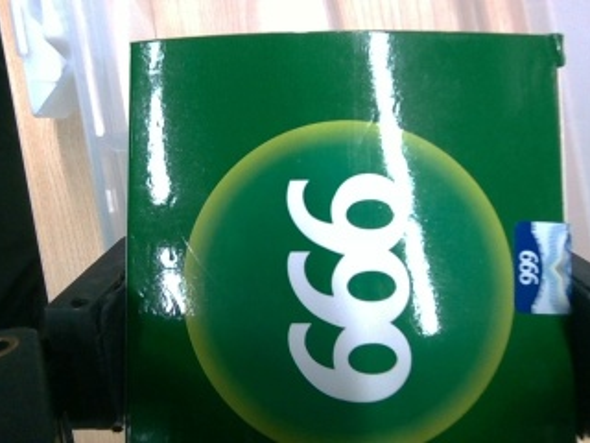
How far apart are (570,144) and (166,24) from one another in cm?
23.5

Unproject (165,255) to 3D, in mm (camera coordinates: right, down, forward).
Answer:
(-22, 6, 68)

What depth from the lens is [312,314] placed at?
67 mm

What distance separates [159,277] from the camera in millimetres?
68

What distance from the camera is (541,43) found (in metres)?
0.068

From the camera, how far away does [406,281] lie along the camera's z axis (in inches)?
2.65

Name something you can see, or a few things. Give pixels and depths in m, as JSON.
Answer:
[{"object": "green box", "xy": [347, 229], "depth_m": 0.067}]

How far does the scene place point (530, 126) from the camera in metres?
0.068

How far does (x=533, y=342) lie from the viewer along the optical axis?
0.068 m

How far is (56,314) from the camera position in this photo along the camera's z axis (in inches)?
2.46

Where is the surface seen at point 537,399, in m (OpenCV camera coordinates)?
(0.042, 0.031, 0.069)

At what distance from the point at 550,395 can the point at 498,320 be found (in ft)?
0.054

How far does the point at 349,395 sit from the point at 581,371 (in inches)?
1.57

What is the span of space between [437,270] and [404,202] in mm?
13

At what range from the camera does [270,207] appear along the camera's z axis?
0.221 feet
